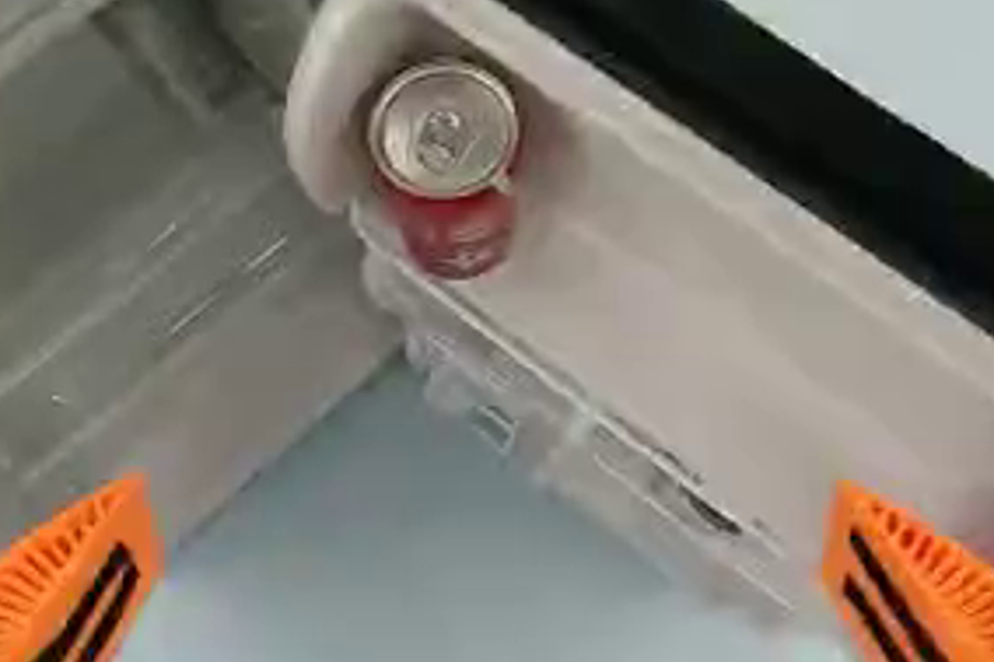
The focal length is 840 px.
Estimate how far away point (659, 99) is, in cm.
24.3
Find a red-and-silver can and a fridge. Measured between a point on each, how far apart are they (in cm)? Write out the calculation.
Red-and-silver can: at (446, 117), depth ~ 30.2 cm
Fridge: at (33, 92), depth ~ 67.4 cm
Offset across the image ~ 37.1 cm
Depth offset = 67.4 - 30.2 = 37.2 cm
Distance = sqrt(offset across the image**2 + depth offset**2) = sqrt(37.1**2 + 37.2**2) = 52.5 cm
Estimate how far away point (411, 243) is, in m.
0.35
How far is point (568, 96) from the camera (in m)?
0.26
